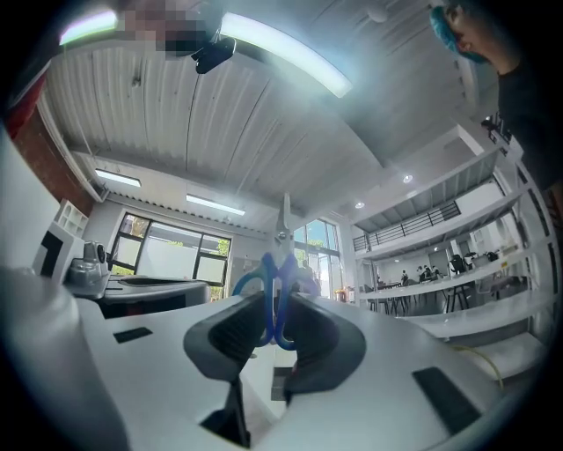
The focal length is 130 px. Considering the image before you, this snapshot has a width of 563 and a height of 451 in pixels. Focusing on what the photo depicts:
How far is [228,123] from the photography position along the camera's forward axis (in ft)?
4.629

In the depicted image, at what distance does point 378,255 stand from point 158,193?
4.561 m

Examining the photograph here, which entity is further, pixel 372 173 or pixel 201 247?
pixel 201 247

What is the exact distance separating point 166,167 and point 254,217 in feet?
7.913

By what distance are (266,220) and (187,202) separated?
2.232 metres

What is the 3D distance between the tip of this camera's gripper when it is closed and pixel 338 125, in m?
1.798

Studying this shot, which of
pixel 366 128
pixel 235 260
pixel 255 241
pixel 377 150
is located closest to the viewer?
pixel 366 128

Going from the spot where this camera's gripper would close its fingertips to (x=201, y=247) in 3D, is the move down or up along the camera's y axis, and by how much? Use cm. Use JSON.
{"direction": "down", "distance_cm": 55.5}

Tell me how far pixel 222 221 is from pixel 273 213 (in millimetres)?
1722

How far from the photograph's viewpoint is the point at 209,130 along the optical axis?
1469mm

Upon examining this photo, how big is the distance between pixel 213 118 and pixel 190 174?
118.4 centimetres

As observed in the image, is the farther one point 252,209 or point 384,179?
point 252,209

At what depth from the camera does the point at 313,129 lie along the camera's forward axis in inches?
58.16

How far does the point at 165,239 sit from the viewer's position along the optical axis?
3311mm

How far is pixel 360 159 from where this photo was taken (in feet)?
6.015

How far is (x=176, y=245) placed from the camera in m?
3.437

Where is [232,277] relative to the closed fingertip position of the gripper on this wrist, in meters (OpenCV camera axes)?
(-1.220, 1.303, 3.276)

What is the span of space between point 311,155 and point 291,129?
535 mm

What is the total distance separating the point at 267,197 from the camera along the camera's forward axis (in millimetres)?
2847

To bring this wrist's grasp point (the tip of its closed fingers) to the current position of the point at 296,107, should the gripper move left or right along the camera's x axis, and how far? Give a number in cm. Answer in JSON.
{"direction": "right", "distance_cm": 22.9}

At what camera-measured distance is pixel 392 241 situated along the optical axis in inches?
227.10

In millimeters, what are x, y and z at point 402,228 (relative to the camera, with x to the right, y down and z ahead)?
(6519, 39, 5481)

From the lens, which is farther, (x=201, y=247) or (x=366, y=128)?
(x=201, y=247)

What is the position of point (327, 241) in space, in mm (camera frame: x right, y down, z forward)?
(2802, 790, 7225)

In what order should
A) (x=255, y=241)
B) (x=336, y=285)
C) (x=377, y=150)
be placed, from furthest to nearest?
(x=336, y=285)
(x=255, y=241)
(x=377, y=150)

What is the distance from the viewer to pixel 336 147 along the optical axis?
5.578 ft

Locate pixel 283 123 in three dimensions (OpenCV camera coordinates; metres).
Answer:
(0.072, -1.320, 1.438)
